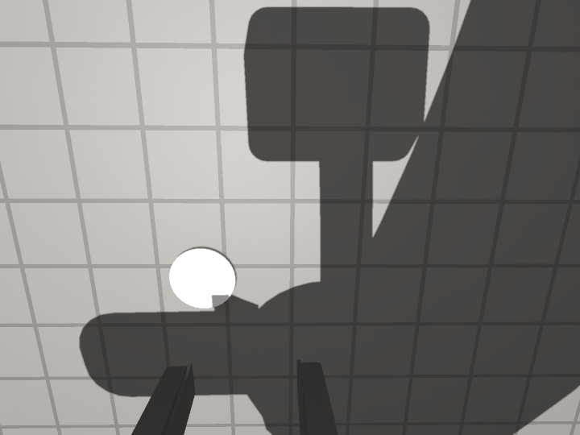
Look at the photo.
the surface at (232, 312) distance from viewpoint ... 136 millimetres
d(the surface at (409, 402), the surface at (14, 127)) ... 178 millimetres
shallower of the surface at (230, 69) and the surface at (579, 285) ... the surface at (230, 69)
